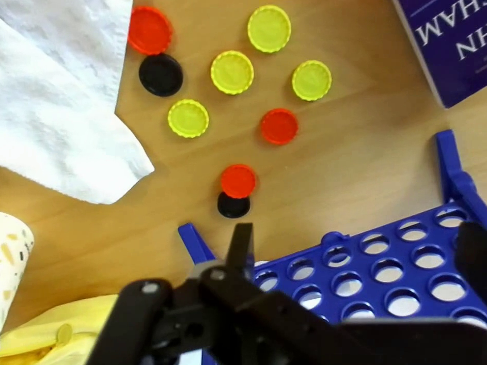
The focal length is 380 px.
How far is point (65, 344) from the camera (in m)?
0.396
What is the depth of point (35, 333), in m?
0.385
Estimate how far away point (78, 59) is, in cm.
27.1
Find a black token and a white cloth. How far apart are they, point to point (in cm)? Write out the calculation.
Black token: pixel (161, 71), depth ≈ 28.4 cm
White cloth: pixel (39, 60), depth ≈ 25.9 cm
Difference across the image ≈ 7.5 cm
Depth difference = 28.4 - 25.9 = 2.5 cm
Straight-line distance = √(difference across the image² + depth difference²) = √(7.5² + 2.5²) = 7.9 cm
